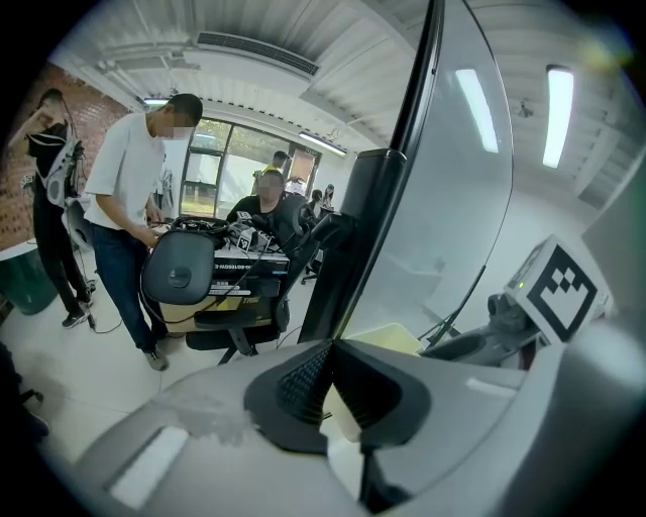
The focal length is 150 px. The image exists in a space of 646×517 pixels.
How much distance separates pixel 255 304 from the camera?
672 mm

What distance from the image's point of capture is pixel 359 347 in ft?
0.276

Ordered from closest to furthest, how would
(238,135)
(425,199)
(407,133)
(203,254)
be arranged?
(407,133) < (425,199) < (203,254) < (238,135)

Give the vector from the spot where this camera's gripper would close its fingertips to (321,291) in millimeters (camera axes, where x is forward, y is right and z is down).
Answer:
(17, -11, -26)

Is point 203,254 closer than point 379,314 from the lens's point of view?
No

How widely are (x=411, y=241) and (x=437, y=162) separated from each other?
3.32 inches

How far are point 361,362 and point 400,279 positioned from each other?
0.121 m

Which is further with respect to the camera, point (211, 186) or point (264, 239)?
point (211, 186)

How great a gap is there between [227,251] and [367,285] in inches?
24.27

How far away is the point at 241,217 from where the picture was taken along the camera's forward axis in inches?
27.74

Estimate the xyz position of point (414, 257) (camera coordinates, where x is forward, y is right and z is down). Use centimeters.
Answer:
(15.9, 10.2, -0.1)

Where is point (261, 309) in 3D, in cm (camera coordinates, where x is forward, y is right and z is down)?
(70.6, -31.2, 25.4)

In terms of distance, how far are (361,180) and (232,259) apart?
1.980 ft

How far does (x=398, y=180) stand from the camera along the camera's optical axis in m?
0.085

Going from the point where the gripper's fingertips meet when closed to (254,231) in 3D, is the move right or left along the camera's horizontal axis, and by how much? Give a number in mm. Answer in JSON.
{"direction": "left", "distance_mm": 309}

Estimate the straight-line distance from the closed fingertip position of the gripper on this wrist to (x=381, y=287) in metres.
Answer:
0.070

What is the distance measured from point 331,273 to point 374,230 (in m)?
0.046

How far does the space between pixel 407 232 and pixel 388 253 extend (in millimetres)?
29

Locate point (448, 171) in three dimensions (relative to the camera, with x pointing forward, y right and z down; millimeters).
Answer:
(128, 138, -98)

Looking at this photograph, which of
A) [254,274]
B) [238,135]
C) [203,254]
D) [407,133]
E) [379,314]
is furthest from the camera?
[238,135]

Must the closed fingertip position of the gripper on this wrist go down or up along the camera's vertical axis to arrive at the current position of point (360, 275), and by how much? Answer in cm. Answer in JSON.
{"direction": "up", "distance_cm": 4.1}

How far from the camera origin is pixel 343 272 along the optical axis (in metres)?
0.110

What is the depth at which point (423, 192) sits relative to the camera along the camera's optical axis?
12.0 centimetres

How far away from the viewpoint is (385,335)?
211 millimetres

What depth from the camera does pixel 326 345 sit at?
0.092m

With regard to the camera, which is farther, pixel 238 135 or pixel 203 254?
pixel 238 135

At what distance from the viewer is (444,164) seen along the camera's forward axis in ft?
0.388
